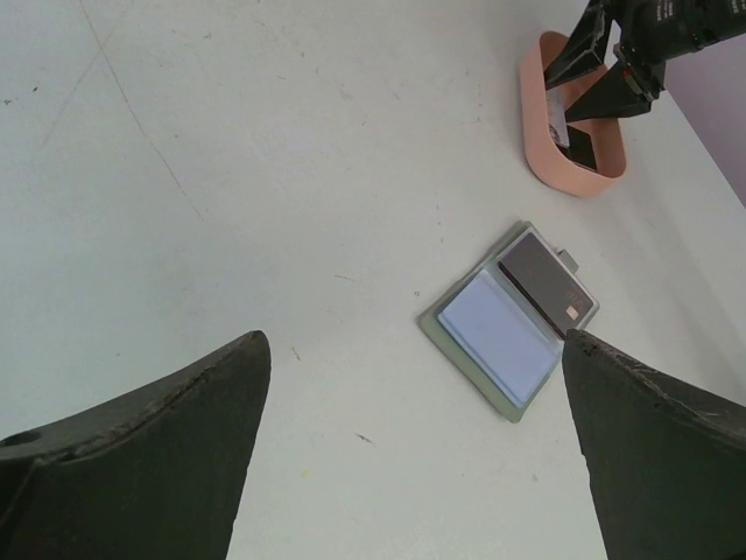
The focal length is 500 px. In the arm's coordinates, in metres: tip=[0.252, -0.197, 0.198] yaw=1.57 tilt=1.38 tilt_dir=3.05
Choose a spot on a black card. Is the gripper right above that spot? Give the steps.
Black card: pixel (543, 280)
Spot straight below the gripper: (287, 443)
Gap right in the image ≈ 0.197 m
Gap up in the image ≈ 0.144 m
Image right, in the arm's axes = (cos(yaw), sin(yaw)) = (cos(1.57), sin(1.57)) = (0.001, 1.000)
Image up, in the arm's axes = (-sin(yaw), cos(yaw)) = (-1.000, 0.001)
Move = gap right × image right + gap up × image up = 0.197 × (0.001, 1.000) + 0.144 × (-1.000, 0.001) = (-0.144, 0.197) m
New position = tip + move = (0.252, -0.197) + (-0.144, 0.197) = (0.108, 0.000) m
Length of the move = √((-0.144)² + 0.197²) = 0.244 m
Lined up (within 0.02 m)? 0.244 ≥ 0.02, so no
